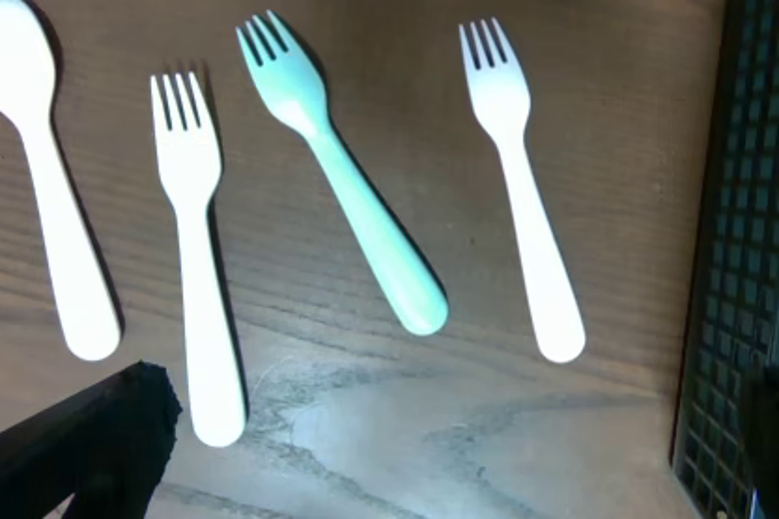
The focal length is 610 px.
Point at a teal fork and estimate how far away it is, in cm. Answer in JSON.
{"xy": [283, 70], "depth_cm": 25.8}
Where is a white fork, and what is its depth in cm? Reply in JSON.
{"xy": [187, 157], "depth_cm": 26.1}
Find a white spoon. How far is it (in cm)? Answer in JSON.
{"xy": [8, 53], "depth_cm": 25.4}
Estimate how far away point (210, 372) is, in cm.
26.4
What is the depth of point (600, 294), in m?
0.28
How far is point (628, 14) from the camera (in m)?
0.28
